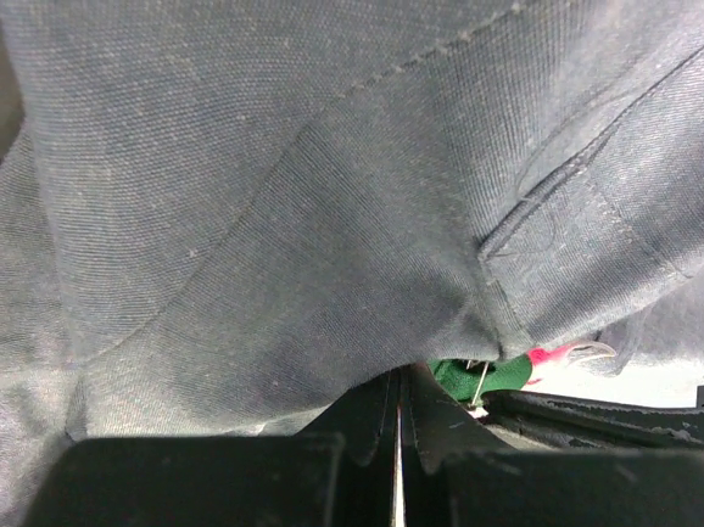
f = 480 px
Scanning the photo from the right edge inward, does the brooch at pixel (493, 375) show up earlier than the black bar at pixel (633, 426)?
no
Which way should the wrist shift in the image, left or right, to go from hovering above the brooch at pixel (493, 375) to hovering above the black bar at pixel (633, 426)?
right
